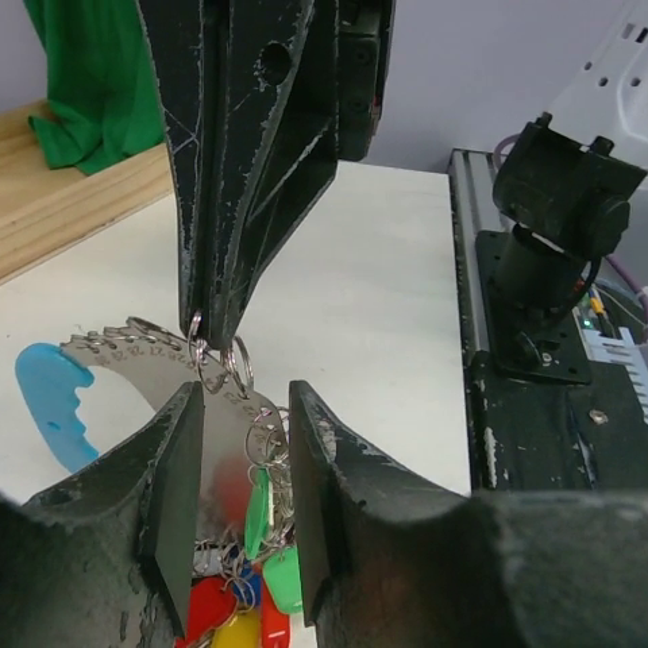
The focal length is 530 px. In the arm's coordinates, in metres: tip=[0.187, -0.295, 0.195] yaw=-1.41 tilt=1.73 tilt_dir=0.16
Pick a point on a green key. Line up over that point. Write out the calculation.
Green key: at (281, 574)
Where the gripper would land: (251, 530)
Error right in the image ≈ 0.012 m
Error up in the image ≈ 0.007 m (as if seen from straight overhead; perspective puts the point's pixel below the landing spot)
Image right, in the arm's axes = (cos(yaw), sin(yaw)) = (cos(-1.41), sin(-1.41)) = (0.160, -0.987)
Image up, in the arm's axes = (-sin(yaw), cos(yaw)) = (0.987, 0.160)
Move = error right × image right + error up × image up = 0.012 × (0.160, -0.987) + 0.007 × (0.987, 0.160) = (0.009, -0.011) m
Goal = tip + move = (0.187, -0.295) + (0.009, -0.011) = (0.196, -0.306) m
Length of the move = √(0.009² + (-0.011)²) = 0.014 m
Lined up before moving (within 0.02 m)? 0.014 < 0.02, so yes
